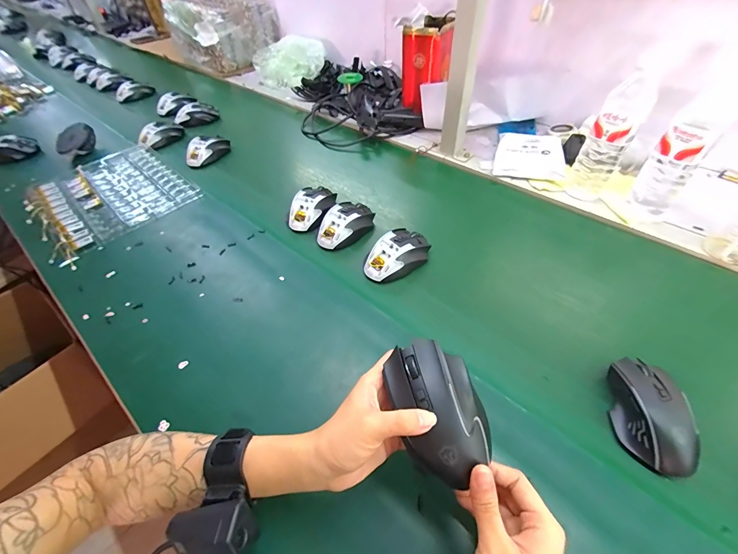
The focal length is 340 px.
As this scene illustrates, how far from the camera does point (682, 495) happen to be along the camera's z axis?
12.80 inches

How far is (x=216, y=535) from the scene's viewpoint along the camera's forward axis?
0.242m

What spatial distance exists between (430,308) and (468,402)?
20.8cm

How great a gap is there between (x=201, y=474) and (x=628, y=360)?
467 millimetres

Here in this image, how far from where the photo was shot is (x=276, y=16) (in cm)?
117.5

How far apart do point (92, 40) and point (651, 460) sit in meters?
2.430

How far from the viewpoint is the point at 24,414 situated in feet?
2.668

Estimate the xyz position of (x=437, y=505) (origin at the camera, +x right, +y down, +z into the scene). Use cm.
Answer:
(6.4, 21.4, 31.5)

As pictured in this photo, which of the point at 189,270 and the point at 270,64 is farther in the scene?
the point at 270,64

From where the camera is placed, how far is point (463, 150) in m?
0.739

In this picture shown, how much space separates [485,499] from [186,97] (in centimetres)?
119.1

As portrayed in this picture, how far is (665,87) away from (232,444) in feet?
3.039

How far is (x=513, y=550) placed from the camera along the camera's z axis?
0.231 m

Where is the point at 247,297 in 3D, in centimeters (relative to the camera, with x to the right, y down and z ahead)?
(-18.0, 3.1, 50.1)

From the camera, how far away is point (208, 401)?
41.4 centimetres

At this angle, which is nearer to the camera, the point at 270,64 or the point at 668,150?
the point at 668,150

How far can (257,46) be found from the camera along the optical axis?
3.902ft

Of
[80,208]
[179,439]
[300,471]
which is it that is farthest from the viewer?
[80,208]

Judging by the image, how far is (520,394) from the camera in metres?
0.394

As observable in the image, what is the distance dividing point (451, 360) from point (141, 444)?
11.60 inches

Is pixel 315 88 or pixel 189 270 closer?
pixel 189 270

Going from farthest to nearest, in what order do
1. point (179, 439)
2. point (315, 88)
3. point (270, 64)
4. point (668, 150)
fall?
1. point (270, 64)
2. point (315, 88)
3. point (668, 150)
4. point (179, 439)

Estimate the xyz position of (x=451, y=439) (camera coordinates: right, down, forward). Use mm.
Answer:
(63, 125, 258)
